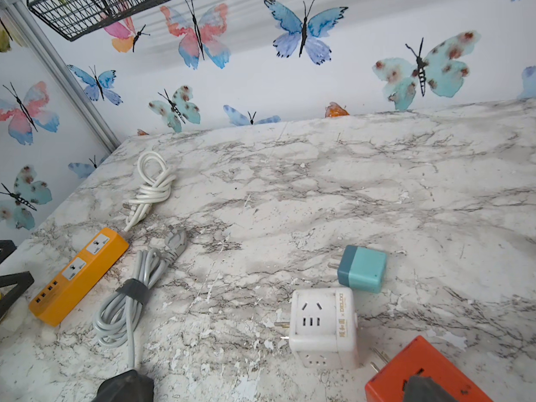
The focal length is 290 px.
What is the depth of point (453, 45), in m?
0.434
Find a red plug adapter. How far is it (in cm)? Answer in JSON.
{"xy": [451, 379], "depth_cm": 20.0}
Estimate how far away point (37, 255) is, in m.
0.592
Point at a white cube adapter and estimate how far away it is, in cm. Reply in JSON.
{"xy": [323, 324], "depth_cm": 25.6}
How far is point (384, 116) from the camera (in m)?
0.527
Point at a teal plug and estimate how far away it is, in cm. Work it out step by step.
Position in the image: (361, 267)
Opposite edges: (338, 263), (383, 273)
Apparent span = sqrt((383 - 338)^2 + (273 - 263)^2) = 46 px
Actual span: about 4.7 cm
Depth = focal length * actual span / apparent span = 290 * 4.7 / 46 = 29.6 cm
